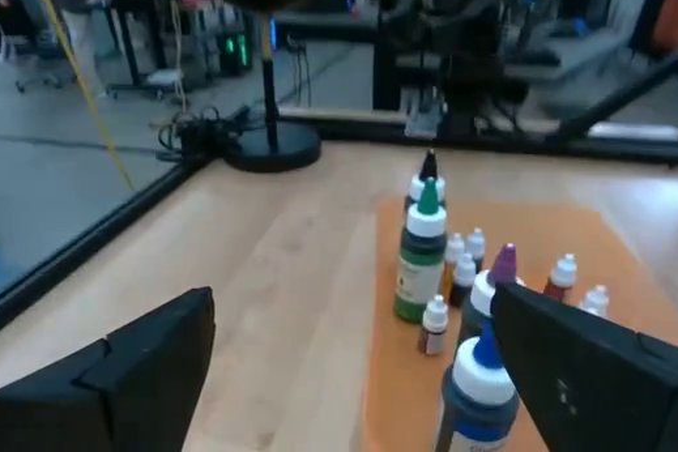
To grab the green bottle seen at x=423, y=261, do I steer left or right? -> Easy: right.
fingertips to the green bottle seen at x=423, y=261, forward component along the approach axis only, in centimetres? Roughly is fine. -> Roughly 19 centimetres.
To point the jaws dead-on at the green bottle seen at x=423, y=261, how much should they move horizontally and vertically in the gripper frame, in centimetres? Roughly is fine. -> You'd move 7 centimetres right and 8 centimetres down.
